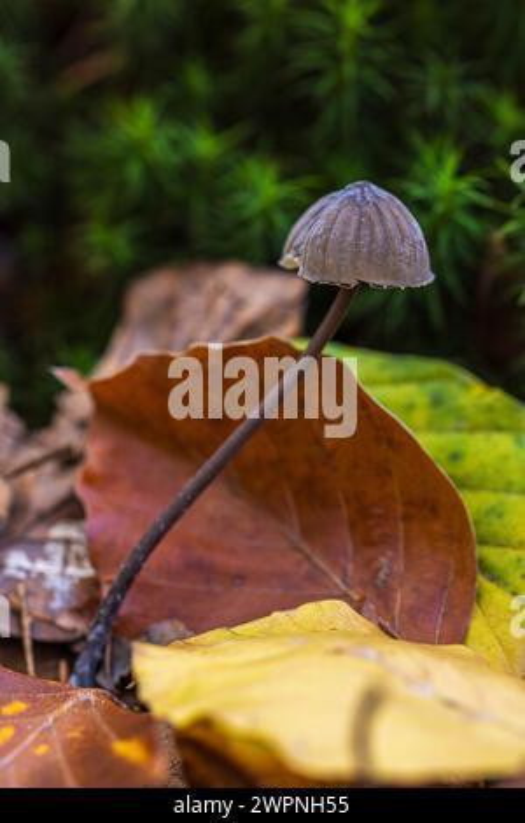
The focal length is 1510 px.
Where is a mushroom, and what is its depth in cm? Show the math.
Location: (317, 256)
Endpoints: (72, 680), (391, 196)
Apparent size = √((391 − 72)² + (680 − 196)²) = 580 px
Physical size ≈ 6.9 cm
Distance from the camera = focal length × physical size / apparent size = 1510 × 6.9 / 580 = 18.0 cm
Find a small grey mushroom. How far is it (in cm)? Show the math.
Location: (359, 240)
Endpoints: (289, 235), (427, 249)
Apparent size = √((427 − 289)² + (249 − 235)²) = 139 px
Physical size ≈ 1.7 cm
Distance from the camera = focal length × physical size / apparent size = 1510 × 1.7 / 139 = 18.5 cm
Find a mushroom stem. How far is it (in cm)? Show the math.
Location: (193, 494)
Endpoints: (70, 680), (354, 288)
Apparent size = √((354 − 70)² + (680 − 288)²) = 484 px
Physical size ≈ 6.2 cm
Distance from the camera = focal length × physical size / apparent size = 1510 × 6.2 / 484 = 19.3 cm
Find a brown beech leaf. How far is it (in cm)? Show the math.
Location: (275, 513)
Endpoints: (86, 464), (475, 566)
Apparent size = √((475 − 86)² + (566 − 464)²) = 402 px
Physical size ≈ 5.5 cm
Distance from the camera = focal length × physical size / apparent size = 1510 × 5.5 / 402 = 20.7 cm
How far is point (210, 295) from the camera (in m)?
0.259
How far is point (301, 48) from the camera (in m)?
0.259
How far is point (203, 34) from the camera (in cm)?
27.2
